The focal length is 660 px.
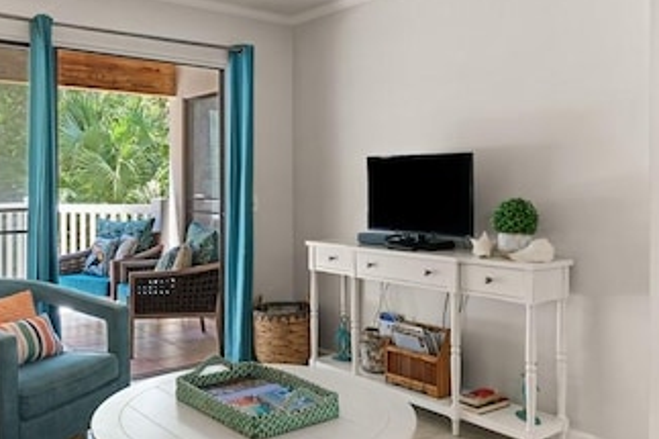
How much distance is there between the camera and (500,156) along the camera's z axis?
359 centimetres

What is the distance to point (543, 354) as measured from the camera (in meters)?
3.40

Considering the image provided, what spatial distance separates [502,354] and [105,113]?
586 cm

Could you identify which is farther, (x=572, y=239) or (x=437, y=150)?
(x=437, y=150)

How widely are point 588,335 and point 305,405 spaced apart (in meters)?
1.69

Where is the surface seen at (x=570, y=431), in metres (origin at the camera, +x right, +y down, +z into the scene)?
(1.15, 1.01, 3.31)

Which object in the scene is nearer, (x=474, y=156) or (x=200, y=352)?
(x=474, y=156)

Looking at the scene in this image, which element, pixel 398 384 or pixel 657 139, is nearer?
pixel 657 139

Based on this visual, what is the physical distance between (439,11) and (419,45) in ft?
0.79

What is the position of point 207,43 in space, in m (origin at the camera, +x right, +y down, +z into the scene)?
(-0.85, -1.22, 4.51)

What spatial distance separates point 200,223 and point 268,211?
132 cm

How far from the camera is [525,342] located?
11.1ft

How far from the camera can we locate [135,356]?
4.82 meters

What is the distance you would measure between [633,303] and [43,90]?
3244 millimetres

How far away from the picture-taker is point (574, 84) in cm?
326

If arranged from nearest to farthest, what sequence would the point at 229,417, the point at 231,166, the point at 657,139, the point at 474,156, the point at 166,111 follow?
the point at 229,417 < the point at 657,139 < the point at 474,156 < the point at 231,166 < the point at 166,111

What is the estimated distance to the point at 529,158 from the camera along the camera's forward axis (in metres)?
3.45

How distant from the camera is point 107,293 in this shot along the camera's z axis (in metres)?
5.62

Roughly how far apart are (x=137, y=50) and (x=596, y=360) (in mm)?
3187

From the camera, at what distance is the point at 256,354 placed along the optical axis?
4645mm

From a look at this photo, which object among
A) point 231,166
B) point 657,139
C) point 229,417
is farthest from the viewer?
point 231,166

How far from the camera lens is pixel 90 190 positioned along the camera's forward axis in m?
7.69

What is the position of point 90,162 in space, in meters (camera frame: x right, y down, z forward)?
(-2.83, -0.68, 7.65)
